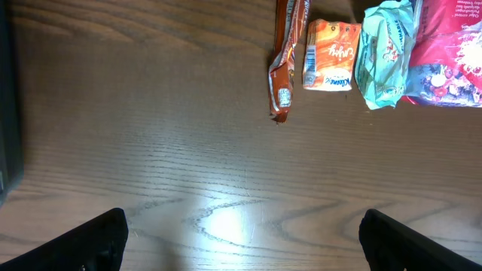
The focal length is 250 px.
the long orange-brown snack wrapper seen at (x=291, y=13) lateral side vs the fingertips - right
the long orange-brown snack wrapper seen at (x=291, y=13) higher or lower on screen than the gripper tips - higher
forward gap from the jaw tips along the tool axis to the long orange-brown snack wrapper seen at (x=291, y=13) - 20.5 cm
